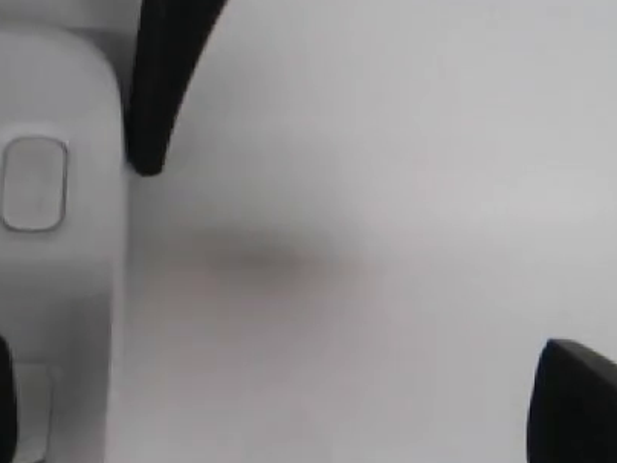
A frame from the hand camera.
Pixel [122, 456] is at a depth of 16.0 cm.
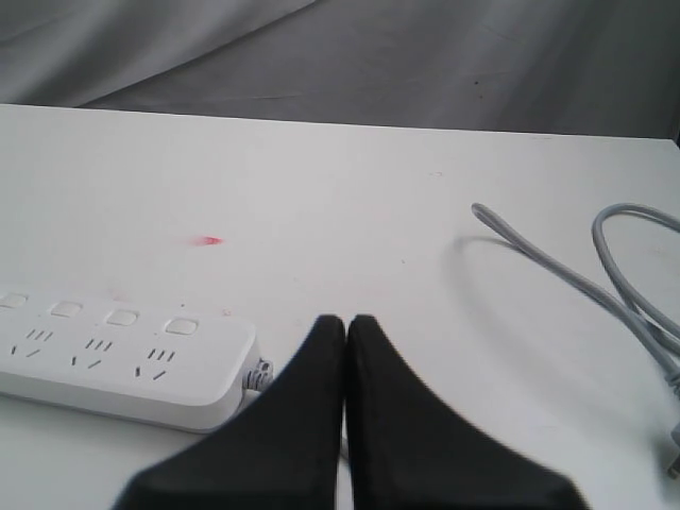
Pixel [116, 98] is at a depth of 129.0 cm.
